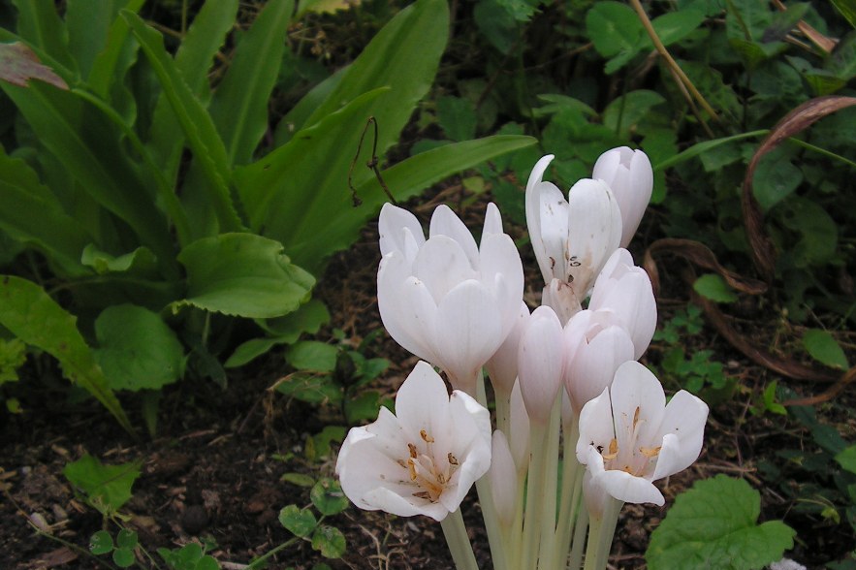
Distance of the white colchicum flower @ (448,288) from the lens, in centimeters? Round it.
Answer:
~46 cm
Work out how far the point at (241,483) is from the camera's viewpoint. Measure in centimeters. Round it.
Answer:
~67 cm
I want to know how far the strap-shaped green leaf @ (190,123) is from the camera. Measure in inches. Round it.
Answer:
~25 in
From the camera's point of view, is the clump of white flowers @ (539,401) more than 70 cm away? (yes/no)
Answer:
no
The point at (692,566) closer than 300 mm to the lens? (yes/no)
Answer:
no
